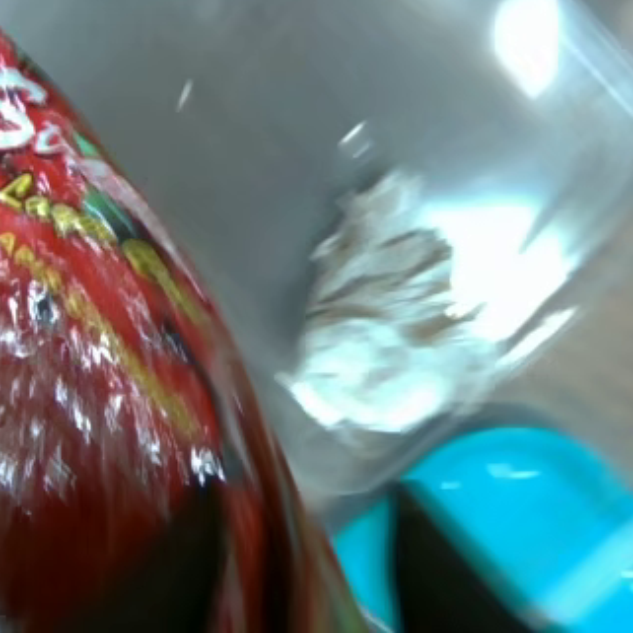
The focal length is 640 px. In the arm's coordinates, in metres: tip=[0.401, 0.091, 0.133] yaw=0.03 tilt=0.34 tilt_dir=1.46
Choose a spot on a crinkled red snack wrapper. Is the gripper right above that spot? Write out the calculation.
Crinkled red snack wrapper: pixel (40, 405)
Going straight down, the gripper lands at: (284, 327)
Offset right in the picture ≈ -0.034 m
Offset up in the picture ≈ 0.018 m, ignoring height (the point only appears below the landing spot because of the viewpoint)
Picture right, in the arm's axes = (cos(yaw), sin(yaw)) = (cos(0.03), sin(0.03)) = (1.000, 0.030)
Picture up, in the arm's axes = (-sin(yaw), cos(yaw)) = (-0.030, 1.000)
Move = offset right * picture right + offset up * picture up = -0.034 * (1.000, 0.030) + 0.018 * (-0.030, 1.000) = (-0.035, 0.017) m
Goal = tip + move = (0.401, 0.091) + (-0.035, 0.017) = (0.366, 0.108) m
Distance to move = sqrt((-0.035)^2 + 0.017^2) = 0.039 m
Lined up (within 0.02 m)? 0.039 >= 0.02, so no
